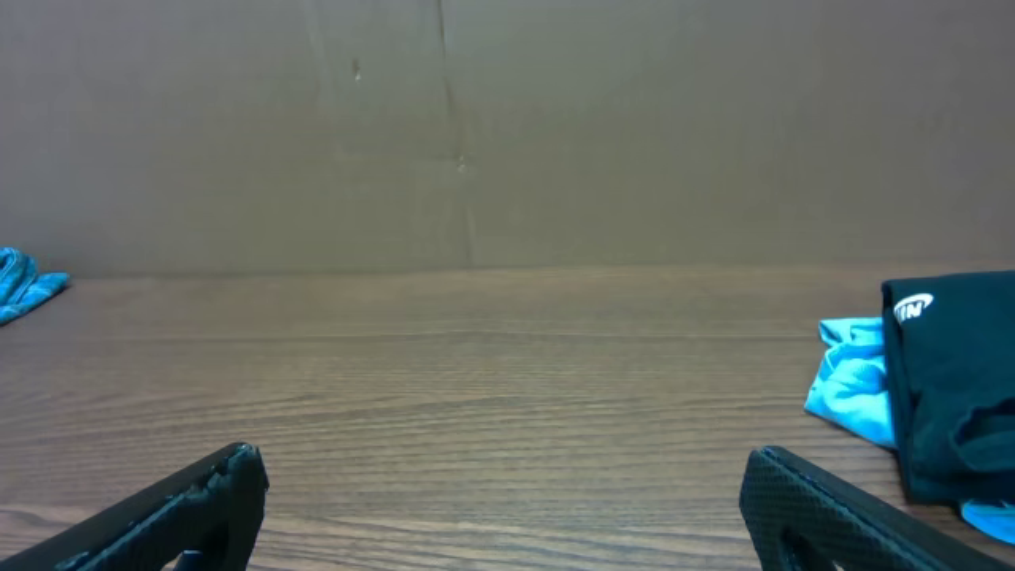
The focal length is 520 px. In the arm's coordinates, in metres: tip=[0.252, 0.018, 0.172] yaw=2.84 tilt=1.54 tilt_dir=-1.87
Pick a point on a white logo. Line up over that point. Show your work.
White logo: at (911, 308)
Where the gripper would land: below the image
Offset right in the image ~ 0.269 m
Offset up in the image ~ 0.235 m
Image right, in the arm's axes = (cos(yaw), sin(yaw)) = (cos(2.84), sin(2.84)) = (-0.955, 0.297)
Image up, in the arm's axes = (-sin(yaw), cos(yaw)) = (-0.297, -0.955)
Move = offset right * image right + offset up * image up = 0.269 * (-0.955, 0.297) + 0.235 * (-0.297, -0.955) = (-0.327, -0.145) m
Target = tip + move = (0.252, 0.018) + (-0.327, -0.145) = (-0.075, -0.127) m
Distance to move = sqrt((-0.327)**2 + (-0.145)**2) = 0.358 m
Already lined up (within 0.02 m)? 0.358 >= 0.02, so no
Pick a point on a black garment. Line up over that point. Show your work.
Black garment: at (949, 311)
Where the gripper would land: below the image
Offset right in the image ~ 0.282 m
Offset up in the image ~ 0.221 m
Image right, in the arm's axes = (cos(yaw), sin(yaw)) = (cos(2.84), sin(2.84)) = (-0.955, 0.297)
Image up, in the arm's axes = (-sin(yaw), cos(yaw)) = (-0.297, -0.955)
Move = offset right * image right + offset up * image up = 0.282 * (-0.955, 0.297) + 0.221 * (-0.297, -0.955) = (-0.335, -0.127) m
Target = tip + move = (0.252, 0.018) + (-0.335, -0.127) = (-0.083, -0.109) m
Distance to move = sqrt((-0.335)**2 + (-0.127)**2) = 0.358 m
Already lined up (within 0.02 m)? 0.358 >= 0.02, so no
